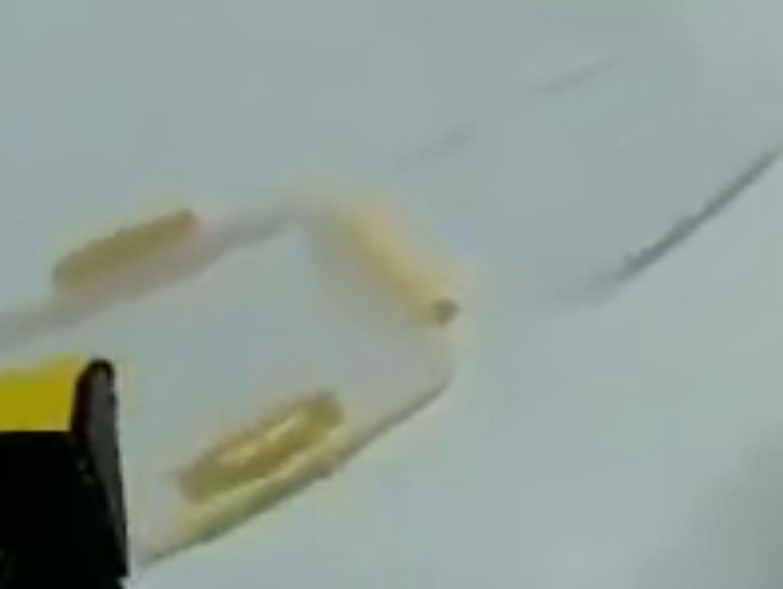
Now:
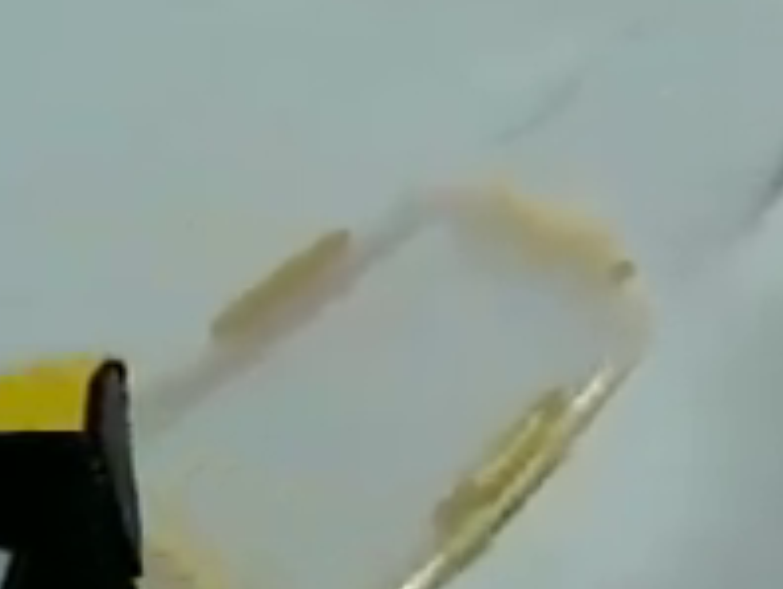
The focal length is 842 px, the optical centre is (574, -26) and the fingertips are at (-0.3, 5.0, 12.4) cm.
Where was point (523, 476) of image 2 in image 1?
[284, 470]
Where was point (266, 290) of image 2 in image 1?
[107, 248]
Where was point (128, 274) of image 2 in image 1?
[18, 220]
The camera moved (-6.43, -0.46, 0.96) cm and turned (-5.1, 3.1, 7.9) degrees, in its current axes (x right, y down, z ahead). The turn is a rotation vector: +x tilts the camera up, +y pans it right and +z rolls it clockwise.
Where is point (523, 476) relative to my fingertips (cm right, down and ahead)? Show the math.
In image 1: (284, 470)
Lens distortion: too large to triangulate
Depth ≈ 21.9 cm
Right of the camera ≈ -1.5 cm
Down from the camera ≈ 15.0 cm
Offset = (right, down, depth) - fingertips = (-1.5, 15.0, 21.9) - (-0.3, 5.0, 12.4) = (-1.2, 10.0, 9.5) cm
Would closing now pinch that exact spot? no
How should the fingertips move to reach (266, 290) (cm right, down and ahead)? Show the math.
In image 1: (107, 248)
Lens distortion: too large to triangulate
Depth ≈ 24.3 cm
Right of the camera ≈ -9.8 cm
Down from the camera ≈ 10.1 cm
Offset = (right, down, depth) - fingertips = (-9.8, 10.1, 24.3) - (-0.3, 5.0, 12.4) = (-9.5, 5.1, 11.9) cm
Would closing now pinch that exact spot? no
